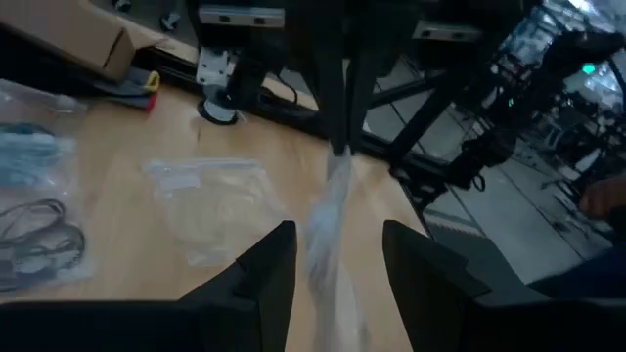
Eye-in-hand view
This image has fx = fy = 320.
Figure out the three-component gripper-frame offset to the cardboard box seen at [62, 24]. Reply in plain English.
To land the fingertips on the cardboard box seen at [62, 24], translate the gripper 27.2 centimetres left, 9.4 centimetres up and 26.1 centimetres forward.

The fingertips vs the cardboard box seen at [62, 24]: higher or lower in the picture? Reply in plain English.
The fingertips are lower in the picture.

